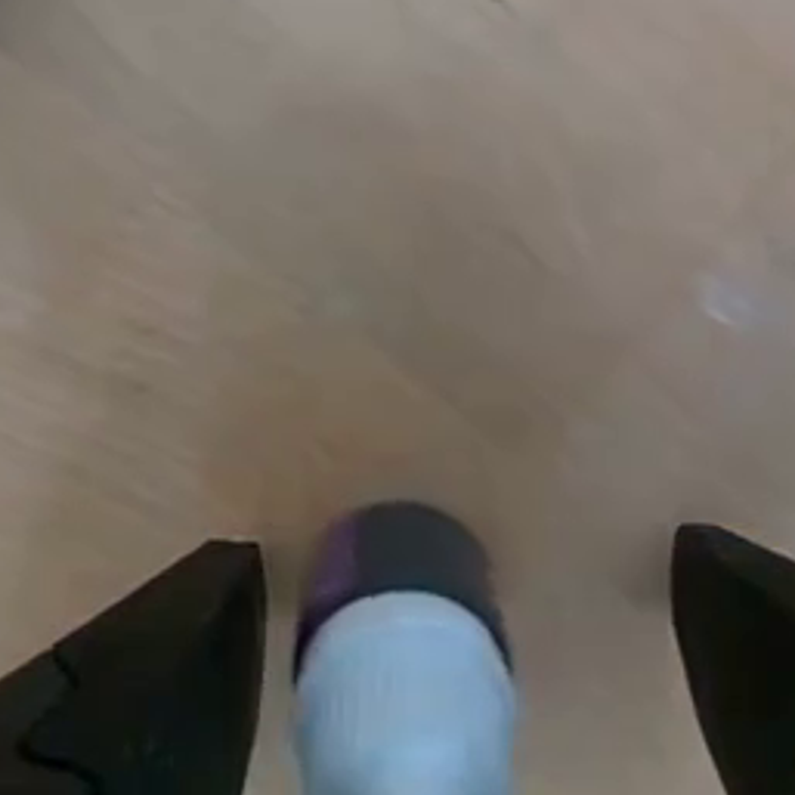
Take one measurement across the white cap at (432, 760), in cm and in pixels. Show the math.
Physical size ≈ 1.6 cm
Endpoints: (301, 760), (508, 760)
Size in the image = 508 − 301 = 207 px
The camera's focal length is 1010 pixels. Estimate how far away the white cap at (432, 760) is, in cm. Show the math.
Depth = focal length × physical size / size in the image = 1010 × 1.6 / 207 = 7.8 cm
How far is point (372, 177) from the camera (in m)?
0.105
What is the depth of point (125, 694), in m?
0.067
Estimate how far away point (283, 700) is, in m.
0.115
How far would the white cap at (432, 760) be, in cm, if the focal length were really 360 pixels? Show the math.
Depth = focal length × physical size / size in the image = 360 × 1.6 / 207 = 2.8 cm
